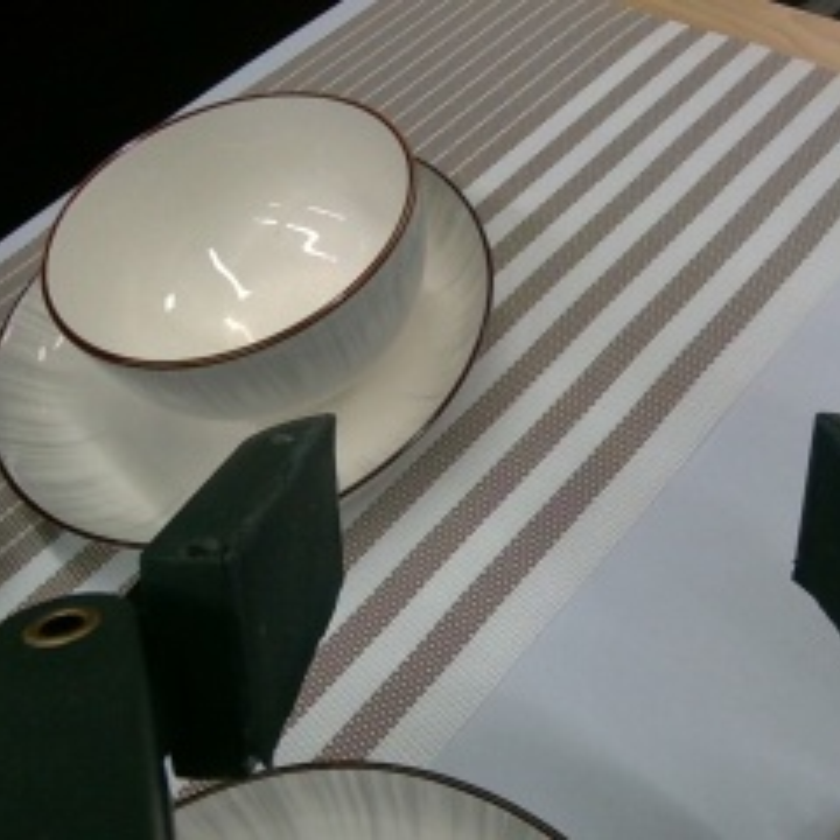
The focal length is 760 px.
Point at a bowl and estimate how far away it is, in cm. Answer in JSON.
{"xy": [236, 253], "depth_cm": 26.7}
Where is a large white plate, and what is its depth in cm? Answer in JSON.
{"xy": [106, 456], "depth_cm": 26.5}
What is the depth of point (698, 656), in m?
0.211
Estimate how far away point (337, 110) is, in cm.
25.4
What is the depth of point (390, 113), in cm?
36.5
